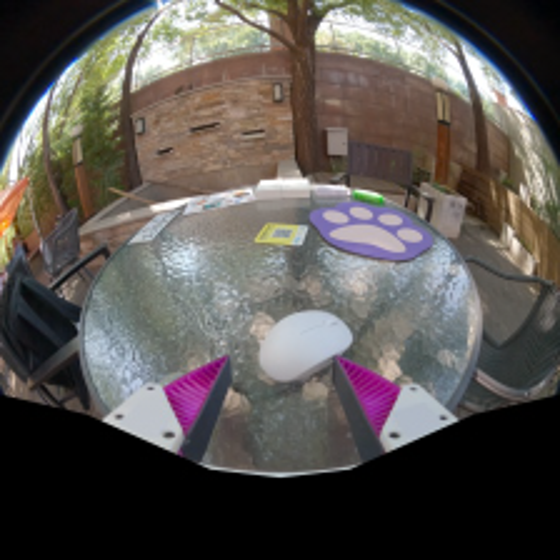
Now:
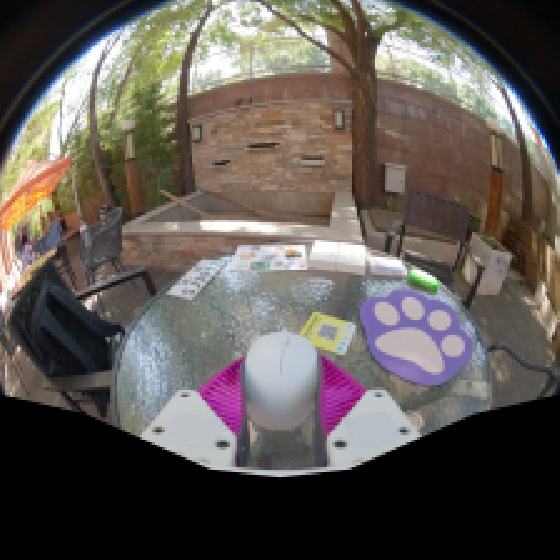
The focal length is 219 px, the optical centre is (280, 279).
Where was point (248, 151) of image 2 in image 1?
[190, 135]
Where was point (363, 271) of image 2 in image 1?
[308, 194]
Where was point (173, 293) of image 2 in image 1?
[133, 242]
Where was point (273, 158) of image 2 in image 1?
[214, 138]
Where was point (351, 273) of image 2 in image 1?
[297, 197]
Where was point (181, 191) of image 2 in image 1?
[128, 186]
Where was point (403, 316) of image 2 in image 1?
[352, 217]
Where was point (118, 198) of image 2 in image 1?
[70, 206]
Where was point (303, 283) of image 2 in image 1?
[254, 212]
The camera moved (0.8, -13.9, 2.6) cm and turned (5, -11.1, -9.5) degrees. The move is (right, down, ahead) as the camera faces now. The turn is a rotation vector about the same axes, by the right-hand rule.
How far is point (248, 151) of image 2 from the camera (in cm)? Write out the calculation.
Match in image 1: (190, 135)
Lens distortion: too large to triangulate
Depth: about 287.2 cm
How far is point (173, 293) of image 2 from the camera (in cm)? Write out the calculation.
Match in image 1: (133, 242)
Lens distortion: too large to triangulate
Depth: about 50.1 cm
